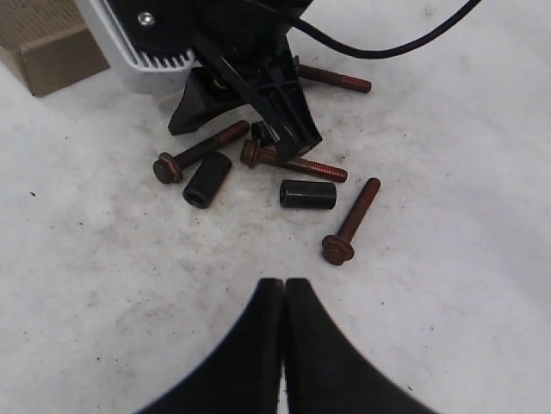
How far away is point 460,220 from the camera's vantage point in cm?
29.9

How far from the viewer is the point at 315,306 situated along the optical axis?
0.097 metres

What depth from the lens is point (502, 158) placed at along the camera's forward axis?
34.0cm

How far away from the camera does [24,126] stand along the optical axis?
0.867 feet

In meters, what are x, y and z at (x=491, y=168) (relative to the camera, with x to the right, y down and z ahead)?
(0.167, -0.015, 0.332)

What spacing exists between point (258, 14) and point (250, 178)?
11.5 centimetres

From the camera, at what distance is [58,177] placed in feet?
0.826

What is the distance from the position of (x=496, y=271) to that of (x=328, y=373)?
252mm

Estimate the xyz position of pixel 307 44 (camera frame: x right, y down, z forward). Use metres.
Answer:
(0.027, -0.123, 0.364)

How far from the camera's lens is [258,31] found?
0.198m

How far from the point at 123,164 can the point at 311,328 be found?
8.25 inches

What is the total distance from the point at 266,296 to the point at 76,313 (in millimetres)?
154

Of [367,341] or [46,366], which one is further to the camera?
[367,341]

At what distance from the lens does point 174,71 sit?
198 millimetres

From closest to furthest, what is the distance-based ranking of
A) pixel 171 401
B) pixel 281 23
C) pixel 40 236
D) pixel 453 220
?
pixel 171 401, pixel 281 23, pixel 40 236, pixel 453 220

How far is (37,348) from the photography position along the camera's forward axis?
0.204 meters

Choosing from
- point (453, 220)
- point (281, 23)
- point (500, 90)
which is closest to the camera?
point (281, 23)

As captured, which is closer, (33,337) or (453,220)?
(33,337)

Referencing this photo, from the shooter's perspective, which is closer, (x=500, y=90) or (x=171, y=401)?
(x=171, y=401)

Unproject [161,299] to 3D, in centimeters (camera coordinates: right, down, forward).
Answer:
(-6.1, 5.9, 22.8)

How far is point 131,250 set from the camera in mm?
238

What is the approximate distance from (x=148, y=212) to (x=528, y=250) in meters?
0.256
